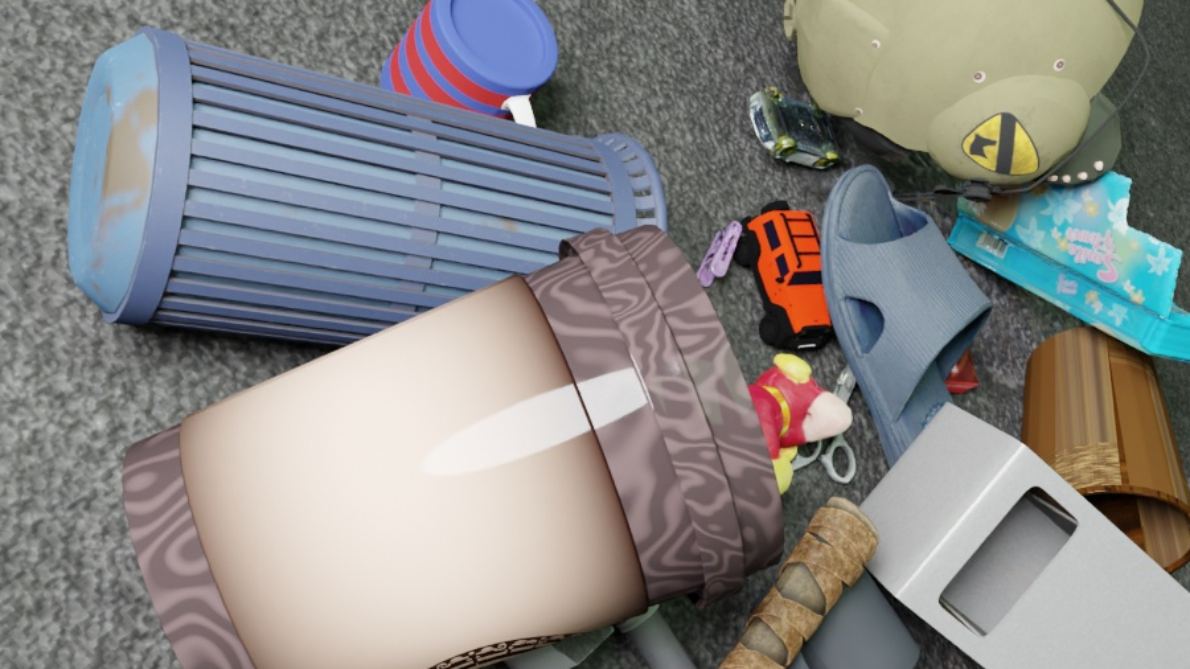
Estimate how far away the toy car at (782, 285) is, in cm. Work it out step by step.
Opposite edges: (774, 201), (795, 352)
Real span ≈ 10.4 cm
Span in the image = √((795 − 774)² + (352 − 201)²) = 152 px
Focal length ≈ 1210 px
Depth = focal length × real span ÷ span in the image = 1210 × 10.4 ÷ 152 = 82.8 cm
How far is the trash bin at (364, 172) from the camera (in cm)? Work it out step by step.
Opposite edges: (85, 100), (666, 229)
Real span ≈ 28.9 cm
Span in the image = √((666 − 85)² + (229 − 100)²) = 595 px
Depth = focal length × real span ÷ span in the image = 1210 × 28.9 ÷ 595 = 58.8 cm
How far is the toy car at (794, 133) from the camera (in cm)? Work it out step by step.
Opposite edges: (748, 111), (839, 152)
Real span ≈ 7.3 cm
Span in the image = √((839 − 748)² + (152 − 111)²) = 100 px
Depth = focal length × real span ÷ span in the image = 1210 × 7.3 ÷ 100 = 88.3 cm
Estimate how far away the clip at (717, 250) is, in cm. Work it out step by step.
Opposite edges: (738, 220), (704, 287)
Real span ≈ 5.0 cm
Span in the image = √((738 − 704)² + (287 − 220)²) = 75 px
Depth = focal length × real span ÷ span in the image = 1210 × 5.0 ÷ 75 = 80.7 cm
